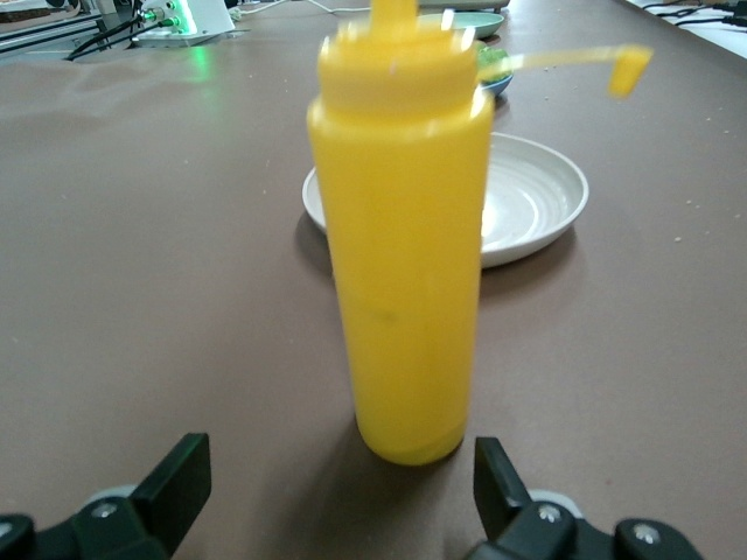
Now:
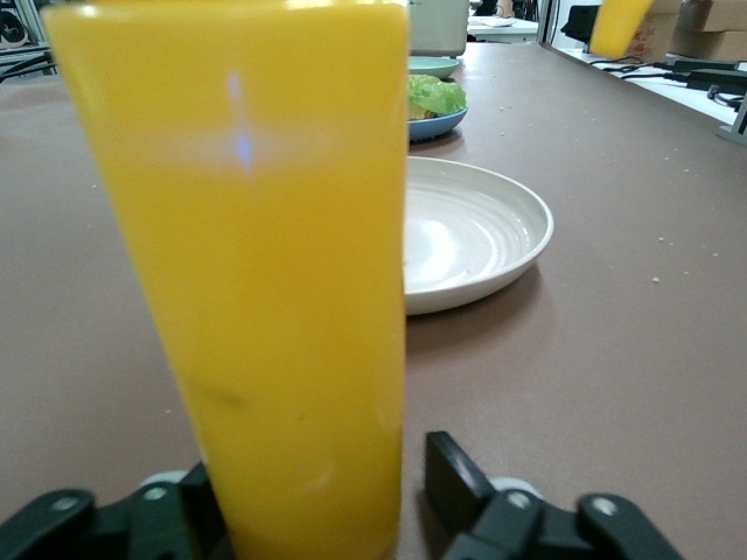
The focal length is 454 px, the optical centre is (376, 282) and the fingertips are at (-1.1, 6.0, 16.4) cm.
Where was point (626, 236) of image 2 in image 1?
[656, 199]
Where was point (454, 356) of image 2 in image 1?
[502, 302]
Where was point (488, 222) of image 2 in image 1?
[532, 189]
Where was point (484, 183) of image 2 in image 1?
[529, 154]
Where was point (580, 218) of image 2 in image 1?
[616, 183]
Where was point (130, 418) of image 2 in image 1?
[264, 345]
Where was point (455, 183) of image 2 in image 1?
[503, 154]
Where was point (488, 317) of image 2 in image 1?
[529, 272]
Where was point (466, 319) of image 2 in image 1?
[510, 273]
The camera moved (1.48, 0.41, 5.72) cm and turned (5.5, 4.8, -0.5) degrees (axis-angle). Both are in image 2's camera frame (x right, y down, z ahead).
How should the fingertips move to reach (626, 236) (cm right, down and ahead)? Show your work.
In image 1: (656, 199)
Lens distortion: small, but the parallax is too slight for a reliable depth
Depth by eye ~ 29.8 cm
Right of the camera ~ 16.6 cm
Down from the camera ~ -3.0 cm
Offset = (right, down, depth) - fingertips = (16.6, -3.0, 29.8) - (-1.1, 6.0, 16.4) = (17.7, -9.0, 13.4) cm
Would the fingertips close on that exact spot? no
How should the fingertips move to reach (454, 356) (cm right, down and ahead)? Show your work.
In image 1: (502, 302)
Lens distortion: small, but the parallax is too slight for a reliable depth
Depth by eye ~ 19.9 cm
Right of the camera = (x - centre x) * depth / focal length = (454 - 376) * 19.9 / 454 = 3.4 cm
Down from the camera = (y - centre y) * depth / focal length = (356 - 282) * 19.9 / 454 = 3.2 cm
Offset = (right, down, depth) - fingertips = (3.4, 3.2, 19.9) - (-1.1, 6.0, 16.4) = (4.5, -2.8, 3.5) cm
Would the fingertips close on that exact spot? no
